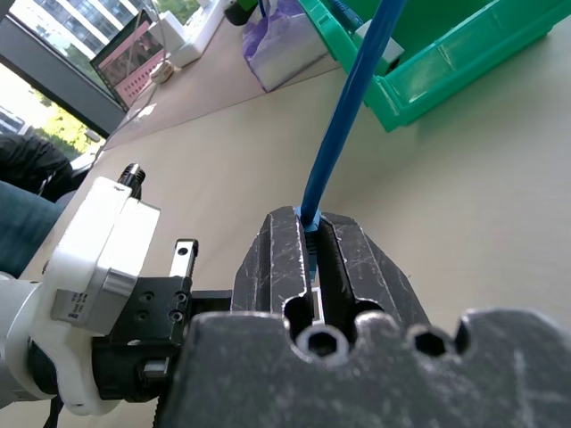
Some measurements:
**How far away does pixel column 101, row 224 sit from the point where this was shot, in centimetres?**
12.5 cm

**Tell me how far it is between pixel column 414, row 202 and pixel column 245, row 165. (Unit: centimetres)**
17.1 cm

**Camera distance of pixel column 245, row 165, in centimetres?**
32.0 cm

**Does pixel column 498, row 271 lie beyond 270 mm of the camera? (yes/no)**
no

